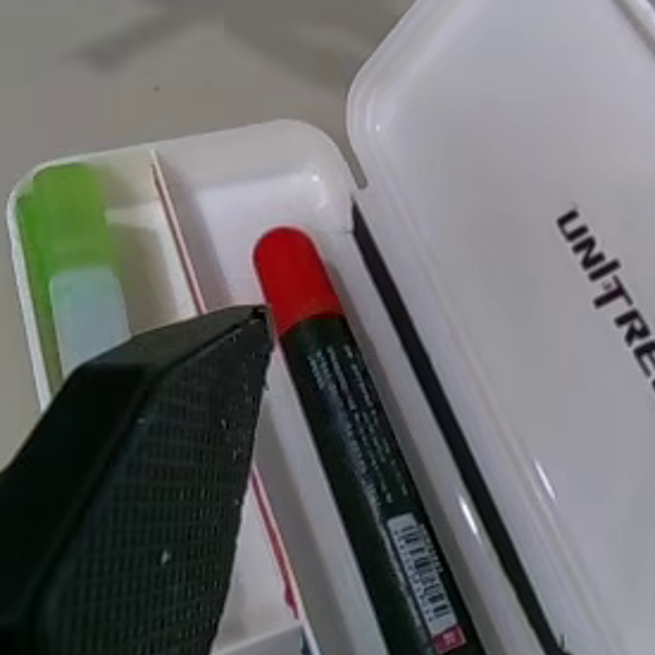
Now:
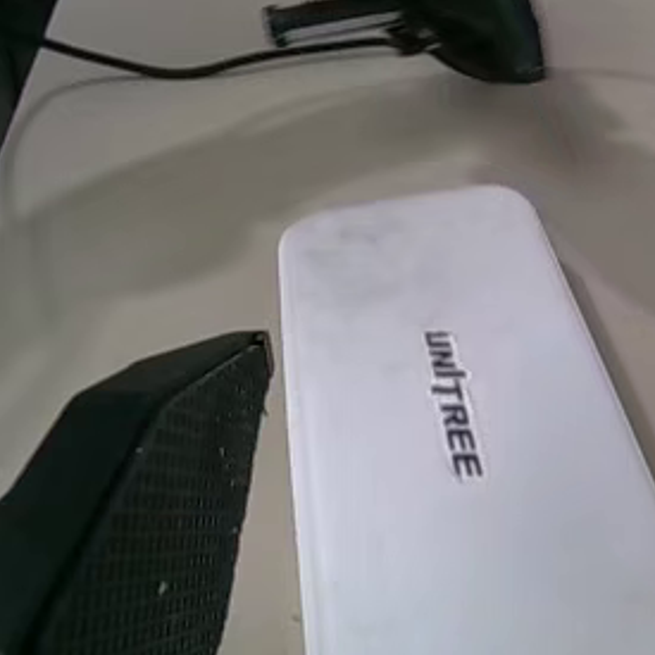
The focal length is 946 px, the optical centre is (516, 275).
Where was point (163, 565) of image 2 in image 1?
on the gripper
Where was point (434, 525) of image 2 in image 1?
hidden
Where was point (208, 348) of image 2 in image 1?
on the gripper
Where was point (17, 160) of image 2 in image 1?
out of view
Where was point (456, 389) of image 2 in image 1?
hidden
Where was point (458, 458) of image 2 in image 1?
hidden
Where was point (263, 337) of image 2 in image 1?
on the gripper
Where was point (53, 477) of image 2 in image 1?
on the gripper
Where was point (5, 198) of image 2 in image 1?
out of view
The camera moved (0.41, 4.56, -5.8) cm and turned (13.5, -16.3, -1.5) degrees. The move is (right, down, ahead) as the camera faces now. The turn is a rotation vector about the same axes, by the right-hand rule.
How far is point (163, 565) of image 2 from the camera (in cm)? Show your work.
Match in image 1: it moves with the camera, so can't triangulate
Depth by eye ≈ 7.2 cm
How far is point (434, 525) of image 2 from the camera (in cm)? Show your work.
Match in image 1: hidden, so can't triangulate
Depth by eye ≈ 22.3 cm
